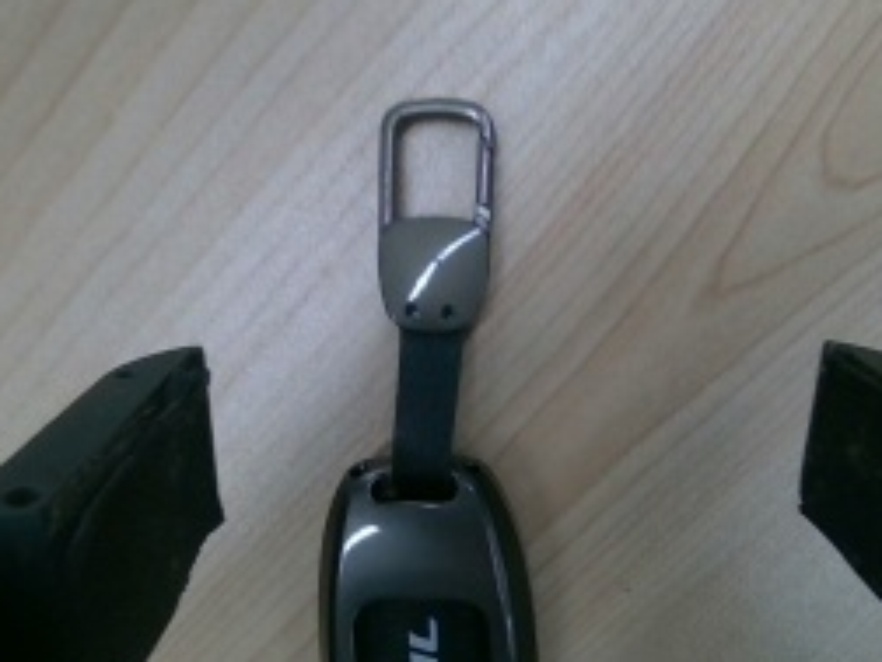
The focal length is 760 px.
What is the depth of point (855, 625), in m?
0.149
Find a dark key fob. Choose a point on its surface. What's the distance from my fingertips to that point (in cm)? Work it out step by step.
Where the fingertips would meet: at (495, 394), depth ≈ 11.4 cm
Dark key fob: at (428, 607), depth ≈ 13.9 cm
Ahead = object depth − fingertip depth = 13.9 − 11.4 = 2.5 cm
Right of the fingertips ≈ -1.0 cm
Down from the fingertips ≈ 4.1 cm
Total distance = √(ahead² + right² + down²) = √(2.5² + (-1.0)² + 4.1²) = 4.9 cm
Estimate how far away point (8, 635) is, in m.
0.066
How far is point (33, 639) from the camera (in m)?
0.066
